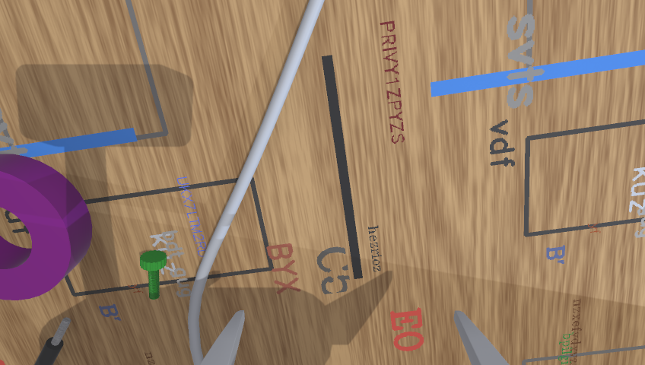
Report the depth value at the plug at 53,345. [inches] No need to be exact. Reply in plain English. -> The estimated depth of the plug at 53,345 from the camera is 9 in.
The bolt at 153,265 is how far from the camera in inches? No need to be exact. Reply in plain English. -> From the viewpoint of this photo, the bolt at 153,265 is 8 in away.
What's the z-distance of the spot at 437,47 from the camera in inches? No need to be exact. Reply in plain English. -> The spot at 437,47 has a depth from the camera of 7 in.
